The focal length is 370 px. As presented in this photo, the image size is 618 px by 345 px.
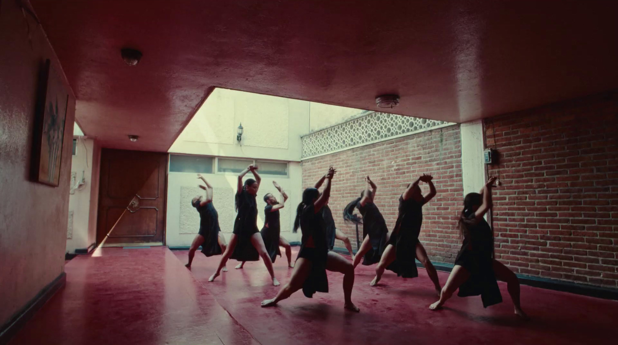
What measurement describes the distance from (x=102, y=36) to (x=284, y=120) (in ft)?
25.9

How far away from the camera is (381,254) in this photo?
5535 mm

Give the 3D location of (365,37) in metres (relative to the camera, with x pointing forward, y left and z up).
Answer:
(3.20, -0.49, 1.17)

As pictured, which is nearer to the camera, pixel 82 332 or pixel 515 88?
pixel 82 332

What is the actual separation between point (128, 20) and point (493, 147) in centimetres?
526

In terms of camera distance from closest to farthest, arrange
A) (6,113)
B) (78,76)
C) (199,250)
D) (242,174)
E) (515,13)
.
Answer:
1. (6,113)
2. (515,13)
3. (78,76)
4. (242,174)
5. (199,250)

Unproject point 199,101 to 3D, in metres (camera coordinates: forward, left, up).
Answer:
(5.15, 1.53, 0.99)

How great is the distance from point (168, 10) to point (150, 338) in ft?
7.98

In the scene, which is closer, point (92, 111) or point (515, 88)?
point (515, 88)

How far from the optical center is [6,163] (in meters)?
2.36

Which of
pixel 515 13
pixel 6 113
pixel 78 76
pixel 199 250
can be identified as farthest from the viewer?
pixel 199 250

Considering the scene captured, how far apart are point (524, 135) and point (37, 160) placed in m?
5.88

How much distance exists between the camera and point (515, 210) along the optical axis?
17.9 feet

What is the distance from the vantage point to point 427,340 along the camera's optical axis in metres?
2.91

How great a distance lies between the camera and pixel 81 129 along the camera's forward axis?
22.9ft

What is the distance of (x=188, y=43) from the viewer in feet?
10.9

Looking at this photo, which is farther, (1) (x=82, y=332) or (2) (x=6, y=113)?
(1) (x=82, y=332)

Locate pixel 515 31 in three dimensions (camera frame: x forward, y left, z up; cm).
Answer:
(310, -174, 119)

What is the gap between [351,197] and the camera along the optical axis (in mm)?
8938

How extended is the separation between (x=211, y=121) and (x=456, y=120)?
6.52 m

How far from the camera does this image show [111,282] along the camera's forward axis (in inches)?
191

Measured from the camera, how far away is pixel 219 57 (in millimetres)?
3656

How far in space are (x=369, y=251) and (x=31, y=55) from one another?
4.68 metres
